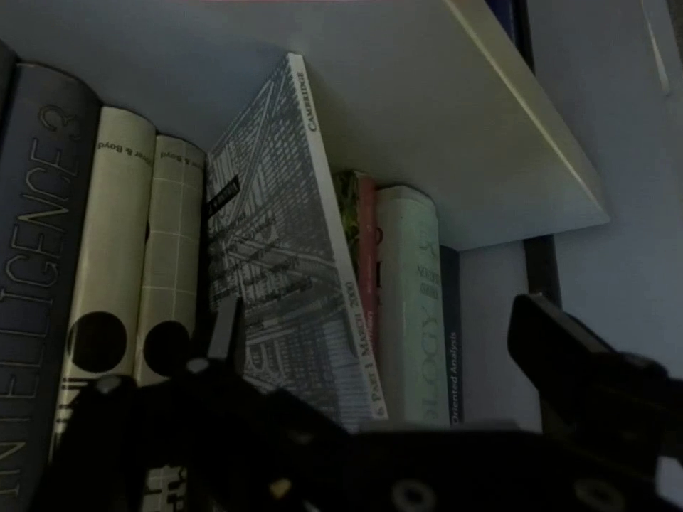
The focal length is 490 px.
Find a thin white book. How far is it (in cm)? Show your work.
Location: (111, 253)
Endpoints: (76, 275), (141, 284)
Apparent size = sqrt((141 - 76)^2 + (284 - 275)^2) = 66 px
Actual size ≈ 2.6 cm
Distance = focal length * actual size / apparent size = 490 * 2.6 / 66 = 19.3 cm
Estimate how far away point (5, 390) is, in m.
0.164
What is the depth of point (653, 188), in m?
0.268
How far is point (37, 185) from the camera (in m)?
0.181
